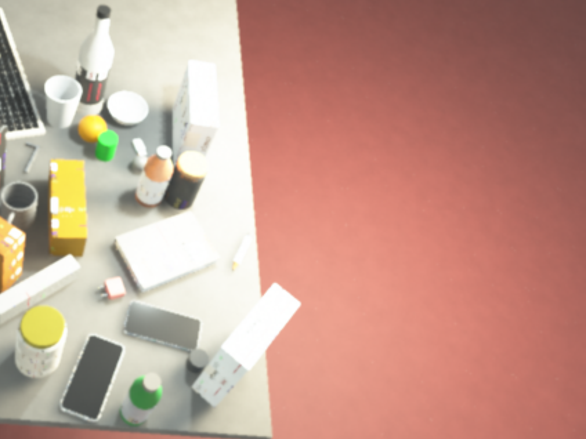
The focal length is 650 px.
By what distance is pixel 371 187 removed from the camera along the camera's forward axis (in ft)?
8.726

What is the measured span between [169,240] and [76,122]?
1.306 ft

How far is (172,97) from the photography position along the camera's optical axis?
1688mm

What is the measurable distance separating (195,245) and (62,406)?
1.485 ft

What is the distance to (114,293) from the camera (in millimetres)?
1295

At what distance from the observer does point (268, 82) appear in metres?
2.786

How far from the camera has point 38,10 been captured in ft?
5.518

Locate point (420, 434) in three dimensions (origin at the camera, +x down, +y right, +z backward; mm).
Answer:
(663, 383, -2133)

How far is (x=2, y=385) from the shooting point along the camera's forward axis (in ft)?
3.705

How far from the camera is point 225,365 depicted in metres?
1.150

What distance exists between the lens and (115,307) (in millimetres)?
1303

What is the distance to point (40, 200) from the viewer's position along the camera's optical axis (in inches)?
53.85

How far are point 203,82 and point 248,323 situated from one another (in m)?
0.627

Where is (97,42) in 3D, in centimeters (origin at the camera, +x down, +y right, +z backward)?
(-39.3, -42.9, -138.3)

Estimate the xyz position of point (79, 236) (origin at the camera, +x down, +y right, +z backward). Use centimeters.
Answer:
(3.6, -43.1, -127.1)
